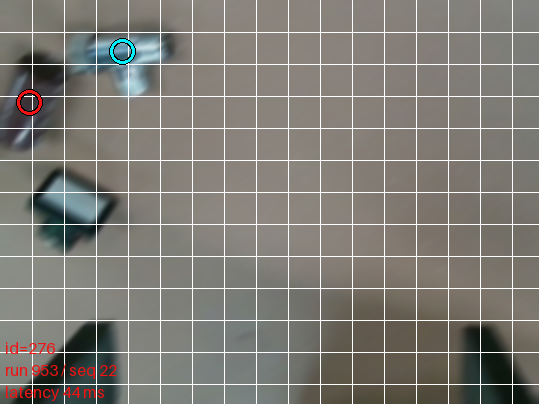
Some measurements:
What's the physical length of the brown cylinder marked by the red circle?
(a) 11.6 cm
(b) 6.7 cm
(b) 6.7 cm
